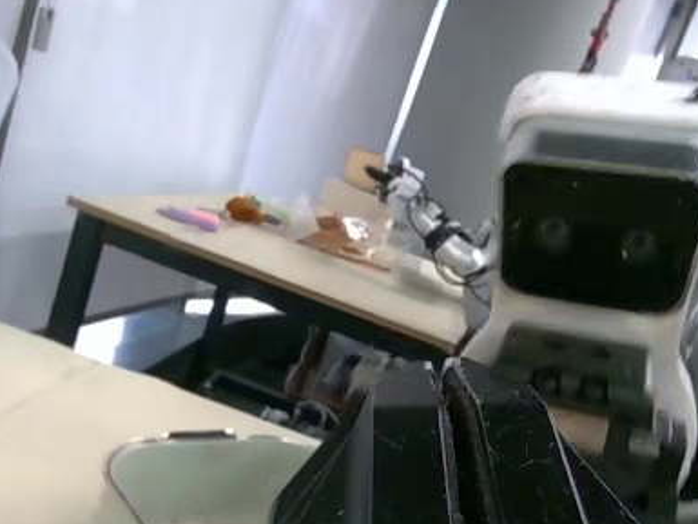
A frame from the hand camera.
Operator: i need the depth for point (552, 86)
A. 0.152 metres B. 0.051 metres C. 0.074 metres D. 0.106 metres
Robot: A. 0.152 metres
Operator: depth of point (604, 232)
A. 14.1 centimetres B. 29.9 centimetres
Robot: A. 14.1 centimetres
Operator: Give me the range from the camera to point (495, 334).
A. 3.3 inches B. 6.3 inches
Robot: B. 6.3 inches
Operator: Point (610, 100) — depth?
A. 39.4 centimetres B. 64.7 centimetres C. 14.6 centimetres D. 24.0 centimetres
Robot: C. 14.6 centimetres
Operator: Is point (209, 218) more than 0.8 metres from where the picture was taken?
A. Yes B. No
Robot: A. Yes
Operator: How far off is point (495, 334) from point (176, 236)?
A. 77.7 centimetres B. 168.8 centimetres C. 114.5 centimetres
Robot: C. 114.5 centimetres
